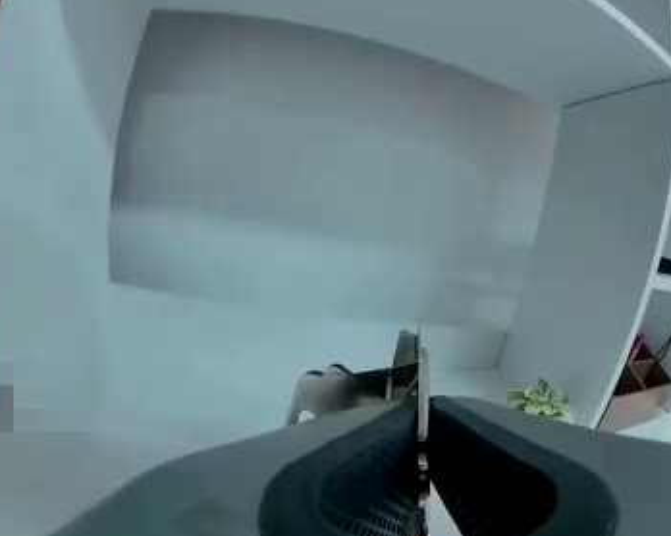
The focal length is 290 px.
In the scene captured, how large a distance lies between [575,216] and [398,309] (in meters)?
0.36

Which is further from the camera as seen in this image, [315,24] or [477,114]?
[477,114]

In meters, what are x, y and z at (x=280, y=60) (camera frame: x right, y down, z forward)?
(-0.109, -0.343, 0.440)

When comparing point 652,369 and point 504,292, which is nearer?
point 652,369

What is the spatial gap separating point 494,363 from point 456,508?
48.1 centimetres

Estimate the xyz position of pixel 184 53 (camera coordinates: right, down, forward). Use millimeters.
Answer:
(-282, -357, 433)

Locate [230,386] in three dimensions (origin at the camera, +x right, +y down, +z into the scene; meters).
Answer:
(-0.144, 0.155, 0.384)

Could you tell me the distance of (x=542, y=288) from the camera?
0.38 m

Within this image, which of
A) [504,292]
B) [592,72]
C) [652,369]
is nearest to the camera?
[592,72]

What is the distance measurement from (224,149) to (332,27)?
10.08 inches

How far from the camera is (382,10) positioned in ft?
0.90

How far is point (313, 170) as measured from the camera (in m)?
0.49

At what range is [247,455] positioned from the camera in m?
0.07

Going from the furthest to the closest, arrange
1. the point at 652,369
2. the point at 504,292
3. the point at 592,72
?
the point at 504,292 > the point at 652,369 > the point at 592,72

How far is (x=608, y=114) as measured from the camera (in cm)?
25.4

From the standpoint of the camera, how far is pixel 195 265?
1.724 ft

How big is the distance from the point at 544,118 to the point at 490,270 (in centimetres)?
35.1

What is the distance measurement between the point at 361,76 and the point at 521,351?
0.55 m

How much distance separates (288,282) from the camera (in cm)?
53.7

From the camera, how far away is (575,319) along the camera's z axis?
0.30 meters

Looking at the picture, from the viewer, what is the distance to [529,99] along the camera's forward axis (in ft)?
1.46

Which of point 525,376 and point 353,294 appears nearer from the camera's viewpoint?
point 525,376

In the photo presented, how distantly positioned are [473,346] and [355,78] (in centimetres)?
51.4
